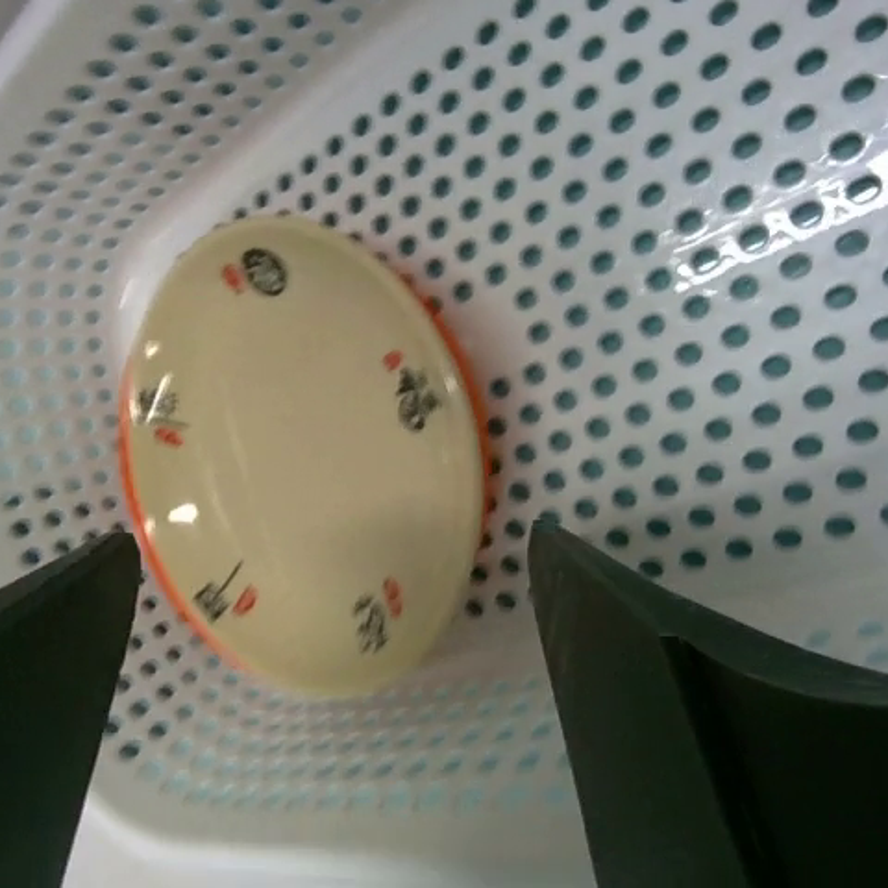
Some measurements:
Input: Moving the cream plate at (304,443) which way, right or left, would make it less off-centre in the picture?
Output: right
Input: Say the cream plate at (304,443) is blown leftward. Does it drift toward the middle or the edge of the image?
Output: the edge
